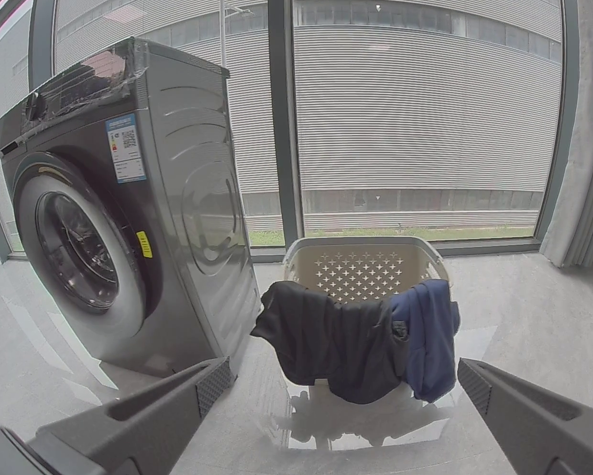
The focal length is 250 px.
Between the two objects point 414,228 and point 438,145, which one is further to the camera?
point 414,228

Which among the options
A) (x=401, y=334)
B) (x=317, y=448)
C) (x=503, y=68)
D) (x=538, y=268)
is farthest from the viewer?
(x=538, y=268)

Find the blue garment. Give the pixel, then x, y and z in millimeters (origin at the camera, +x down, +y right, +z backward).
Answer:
(427, 328), at (180, 249, -425)

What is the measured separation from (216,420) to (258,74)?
3.961 ft

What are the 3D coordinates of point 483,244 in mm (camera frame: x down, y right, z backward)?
(44, 1005, -1123)

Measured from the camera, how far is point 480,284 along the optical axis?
909mm

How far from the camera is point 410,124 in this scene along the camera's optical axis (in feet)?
3.220

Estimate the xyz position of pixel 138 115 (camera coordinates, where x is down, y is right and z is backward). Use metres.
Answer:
(-0.189, -0.254, -0.343)

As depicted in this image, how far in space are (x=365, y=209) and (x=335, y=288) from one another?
22.41 inches

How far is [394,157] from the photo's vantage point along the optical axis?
1.057 metres

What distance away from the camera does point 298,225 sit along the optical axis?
1.118m

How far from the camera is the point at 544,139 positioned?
87.6 centimetres

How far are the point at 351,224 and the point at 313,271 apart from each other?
1.885 ft

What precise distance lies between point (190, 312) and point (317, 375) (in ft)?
0.994

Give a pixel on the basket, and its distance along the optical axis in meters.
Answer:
(360, 262), 0.701 meters

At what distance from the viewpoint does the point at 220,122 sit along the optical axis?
24.67 inches

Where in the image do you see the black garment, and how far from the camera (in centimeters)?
(327,338), 46.3 centimeters

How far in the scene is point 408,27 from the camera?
2.588 feet

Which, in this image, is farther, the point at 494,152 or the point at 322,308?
the point at 494,152

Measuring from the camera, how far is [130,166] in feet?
1.239
